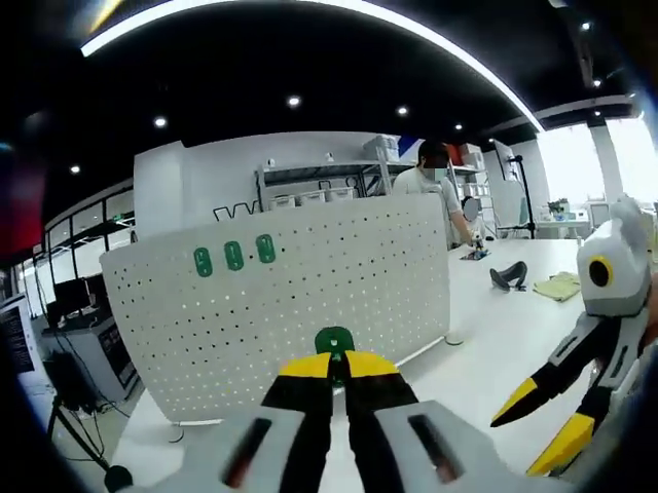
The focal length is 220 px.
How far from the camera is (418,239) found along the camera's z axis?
1.436 ft

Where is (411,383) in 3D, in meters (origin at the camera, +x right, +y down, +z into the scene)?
(0.158, 0.267, 0.359)

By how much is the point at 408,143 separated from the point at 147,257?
421.7cm

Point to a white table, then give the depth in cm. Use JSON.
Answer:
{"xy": [483, 345], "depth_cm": 39.3}

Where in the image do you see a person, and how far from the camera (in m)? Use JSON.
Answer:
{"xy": [436, 186], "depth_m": 1.610}

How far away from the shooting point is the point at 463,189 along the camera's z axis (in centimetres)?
338.7

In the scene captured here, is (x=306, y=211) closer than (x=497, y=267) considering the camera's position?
Yes

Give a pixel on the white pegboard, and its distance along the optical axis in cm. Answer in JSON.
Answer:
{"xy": [308, 298], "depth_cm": 35.3}

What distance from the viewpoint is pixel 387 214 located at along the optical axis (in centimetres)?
40.5

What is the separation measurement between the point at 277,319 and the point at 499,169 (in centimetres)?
567.8

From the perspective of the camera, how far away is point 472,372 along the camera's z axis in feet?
1.066

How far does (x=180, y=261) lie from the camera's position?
0.274 metres

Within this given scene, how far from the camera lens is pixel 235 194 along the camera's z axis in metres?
2.451

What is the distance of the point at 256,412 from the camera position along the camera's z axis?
50mm

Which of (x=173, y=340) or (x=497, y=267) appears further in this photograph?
(x=497, y=267)

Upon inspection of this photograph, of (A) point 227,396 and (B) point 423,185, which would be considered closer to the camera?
(A) point 227,396

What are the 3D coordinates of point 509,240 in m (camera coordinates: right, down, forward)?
(1.463, -0.086, 1.364)

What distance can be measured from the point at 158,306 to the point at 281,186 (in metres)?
2.598

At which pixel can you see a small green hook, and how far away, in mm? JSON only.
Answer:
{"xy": [333, 341], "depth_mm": 125}

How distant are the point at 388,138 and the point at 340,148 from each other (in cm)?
73.1

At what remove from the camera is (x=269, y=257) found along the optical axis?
32.7 cm
